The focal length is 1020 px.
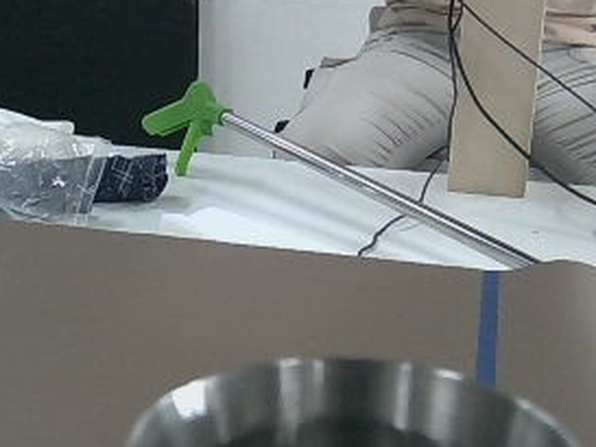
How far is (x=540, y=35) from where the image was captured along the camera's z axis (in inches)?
47.30

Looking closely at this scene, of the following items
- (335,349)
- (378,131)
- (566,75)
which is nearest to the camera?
(335,349)

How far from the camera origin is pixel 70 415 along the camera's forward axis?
0.45 m

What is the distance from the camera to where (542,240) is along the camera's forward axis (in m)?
1.08

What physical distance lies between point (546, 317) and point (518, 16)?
0.69m

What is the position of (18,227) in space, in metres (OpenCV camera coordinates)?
(-0.196, 0.003, 0.706)

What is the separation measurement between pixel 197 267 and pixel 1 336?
0.15m

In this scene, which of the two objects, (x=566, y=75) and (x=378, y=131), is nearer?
(x=378, y=131)

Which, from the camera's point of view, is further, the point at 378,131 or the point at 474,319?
the point at 378,131

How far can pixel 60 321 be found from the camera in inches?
21.65

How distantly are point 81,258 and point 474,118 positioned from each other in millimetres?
690

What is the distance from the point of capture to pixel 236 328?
55.1 cm

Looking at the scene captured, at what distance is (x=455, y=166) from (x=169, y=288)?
2.328ft

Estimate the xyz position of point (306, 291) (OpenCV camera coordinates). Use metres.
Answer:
(0.005, 0.041, 0.611)

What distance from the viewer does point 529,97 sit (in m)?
1.22

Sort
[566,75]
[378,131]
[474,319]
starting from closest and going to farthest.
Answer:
[474,319] → [378,131] → [566,75]

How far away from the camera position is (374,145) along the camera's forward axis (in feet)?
4.84

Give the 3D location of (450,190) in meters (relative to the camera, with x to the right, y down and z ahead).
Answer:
(0.189, -0.040, 1.267)

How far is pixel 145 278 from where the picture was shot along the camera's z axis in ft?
2.03

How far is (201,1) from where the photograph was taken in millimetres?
2533

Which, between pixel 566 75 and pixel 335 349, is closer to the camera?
pixel 335 349

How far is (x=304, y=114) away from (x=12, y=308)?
0.96m

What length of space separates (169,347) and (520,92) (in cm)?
79.8
